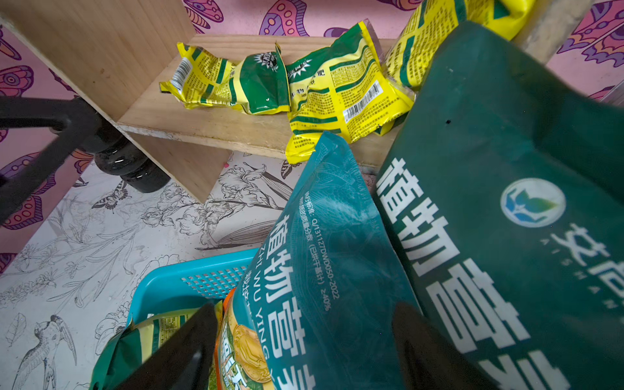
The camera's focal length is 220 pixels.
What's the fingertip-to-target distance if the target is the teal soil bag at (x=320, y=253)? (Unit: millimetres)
65 millimetres
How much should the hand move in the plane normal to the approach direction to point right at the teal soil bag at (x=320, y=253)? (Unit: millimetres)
right by 9 millimetres, then down by 21 millimetres
